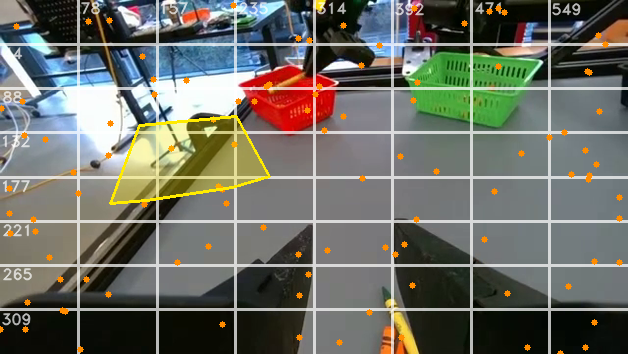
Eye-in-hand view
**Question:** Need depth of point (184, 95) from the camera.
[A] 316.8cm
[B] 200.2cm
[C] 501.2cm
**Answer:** A

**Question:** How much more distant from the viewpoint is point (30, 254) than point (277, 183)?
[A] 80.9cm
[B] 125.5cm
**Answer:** B

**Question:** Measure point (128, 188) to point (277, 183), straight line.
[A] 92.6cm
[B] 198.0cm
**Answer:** B

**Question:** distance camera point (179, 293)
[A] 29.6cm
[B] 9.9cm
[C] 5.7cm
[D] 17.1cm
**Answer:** A

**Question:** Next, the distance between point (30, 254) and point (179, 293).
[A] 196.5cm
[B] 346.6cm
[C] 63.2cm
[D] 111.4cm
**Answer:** A

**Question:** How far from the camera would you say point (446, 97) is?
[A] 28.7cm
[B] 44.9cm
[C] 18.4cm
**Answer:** B

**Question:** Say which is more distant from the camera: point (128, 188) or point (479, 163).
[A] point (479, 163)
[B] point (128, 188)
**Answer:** B

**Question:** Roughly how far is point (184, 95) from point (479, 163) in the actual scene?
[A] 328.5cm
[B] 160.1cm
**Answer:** A

